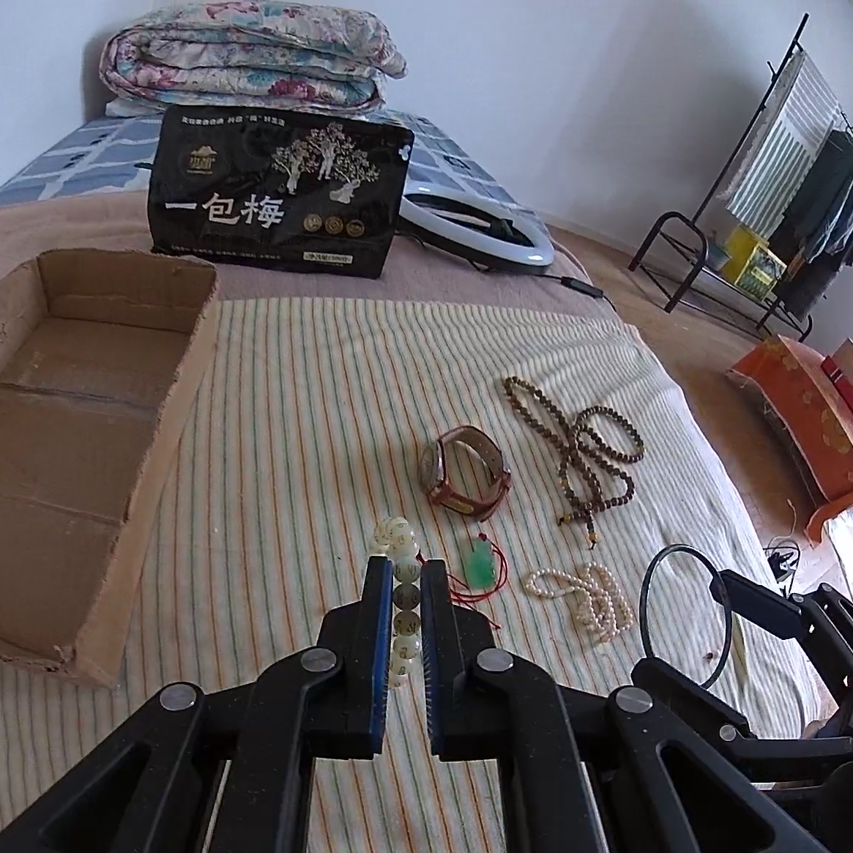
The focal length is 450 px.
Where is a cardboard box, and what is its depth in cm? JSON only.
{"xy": [73, 449], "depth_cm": 21.6}
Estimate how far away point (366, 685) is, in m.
0.074
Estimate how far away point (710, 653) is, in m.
0.265
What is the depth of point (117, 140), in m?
0.584
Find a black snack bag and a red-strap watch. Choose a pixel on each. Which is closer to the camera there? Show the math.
Black snack bag: at (297, 192), depth: about 35.0 cm
Red-strap watch: at (436, 486), depth: about 27.0 cm
Compare the depths: 27.0 < 35.0
Closer: red-strap watch
